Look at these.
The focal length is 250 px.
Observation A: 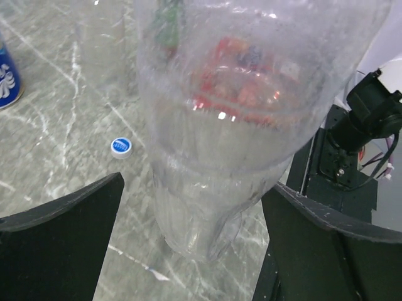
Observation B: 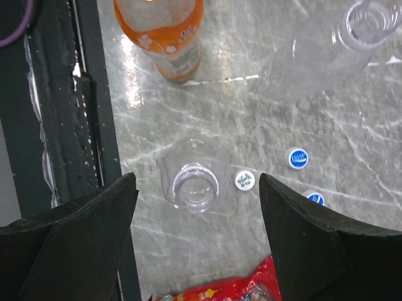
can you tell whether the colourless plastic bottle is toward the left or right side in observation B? right
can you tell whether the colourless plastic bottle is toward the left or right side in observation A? left
